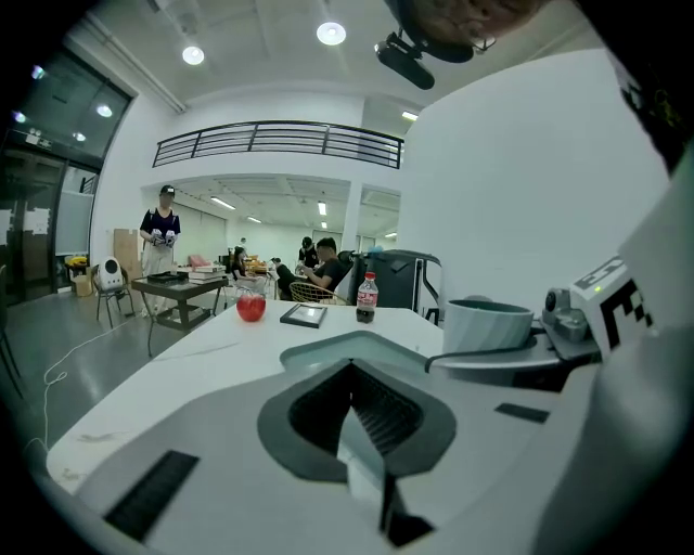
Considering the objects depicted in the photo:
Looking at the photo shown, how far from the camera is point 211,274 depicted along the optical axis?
1.03 metres

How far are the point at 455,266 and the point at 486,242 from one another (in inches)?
14.82

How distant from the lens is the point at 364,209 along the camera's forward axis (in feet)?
13.63

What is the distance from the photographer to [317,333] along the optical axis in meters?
0.40

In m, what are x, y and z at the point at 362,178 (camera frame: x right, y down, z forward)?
(0.246, -1.730, 2.580)

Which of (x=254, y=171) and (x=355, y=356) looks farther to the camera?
(x=254, y=171)

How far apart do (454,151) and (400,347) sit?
2093mm

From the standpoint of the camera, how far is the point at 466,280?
125.4 cm

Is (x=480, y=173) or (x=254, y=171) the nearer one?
(x=480, y=173)

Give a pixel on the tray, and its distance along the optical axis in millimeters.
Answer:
[326, 348], 331 millimeters

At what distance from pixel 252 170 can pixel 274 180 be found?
499 mm

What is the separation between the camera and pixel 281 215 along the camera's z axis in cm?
483.2

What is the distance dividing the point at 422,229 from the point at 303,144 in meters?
2.64

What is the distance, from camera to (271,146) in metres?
2.48

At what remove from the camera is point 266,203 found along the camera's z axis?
13.916 feet

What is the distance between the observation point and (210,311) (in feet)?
4.03

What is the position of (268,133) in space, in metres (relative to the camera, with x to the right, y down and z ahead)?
(-1.580, -2.857, 2.432)

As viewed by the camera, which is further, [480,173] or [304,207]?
[304,207]

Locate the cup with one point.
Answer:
(488,324)
